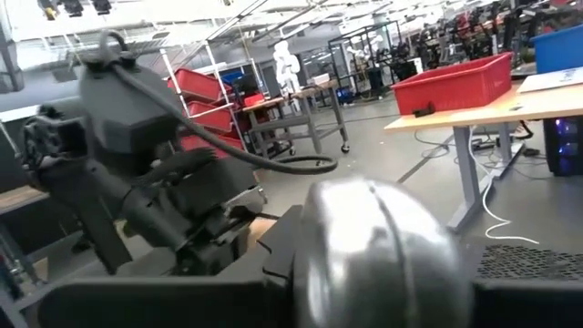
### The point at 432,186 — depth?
237.8 cm

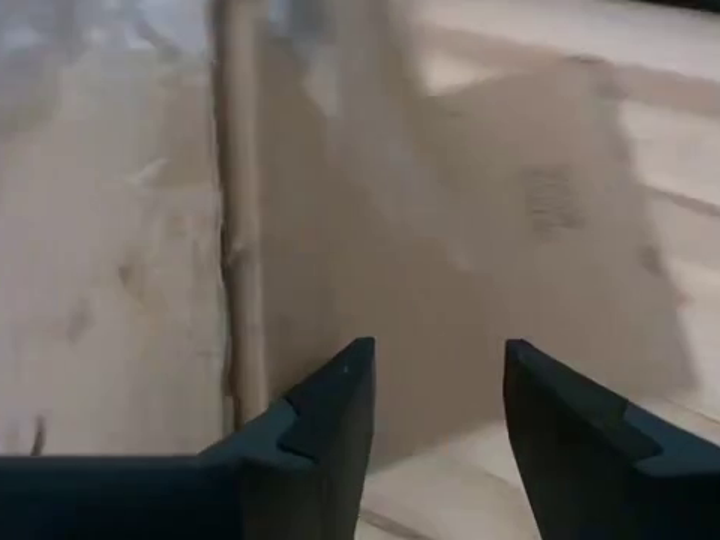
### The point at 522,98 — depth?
36.2 cm

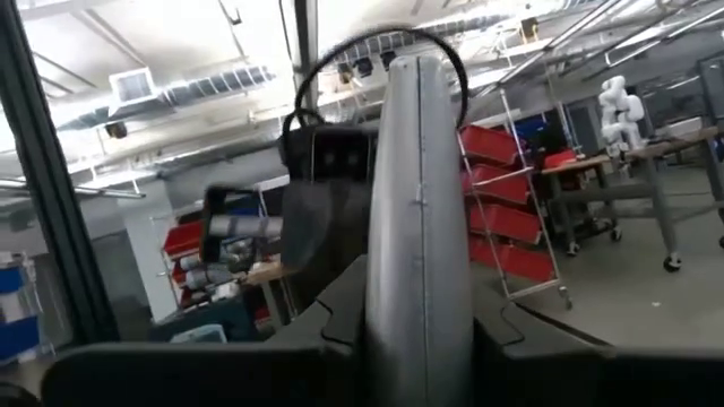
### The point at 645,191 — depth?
283.6 cm

